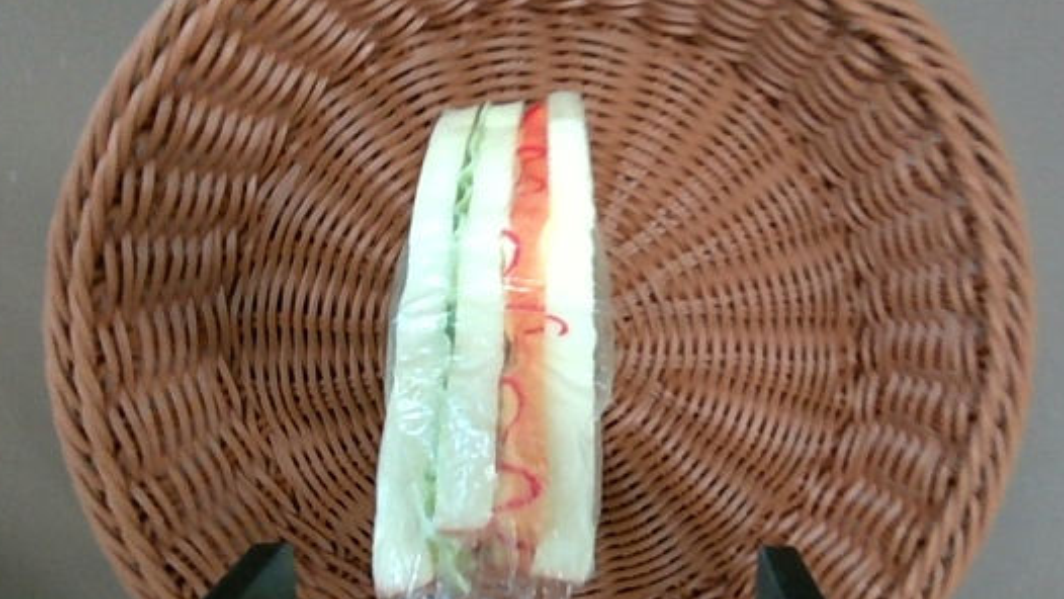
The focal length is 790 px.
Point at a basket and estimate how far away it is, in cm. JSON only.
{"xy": [848, 215], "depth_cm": 27.0}
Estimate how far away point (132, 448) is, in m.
0.238
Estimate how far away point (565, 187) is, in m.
0.194
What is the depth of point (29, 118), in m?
0.269
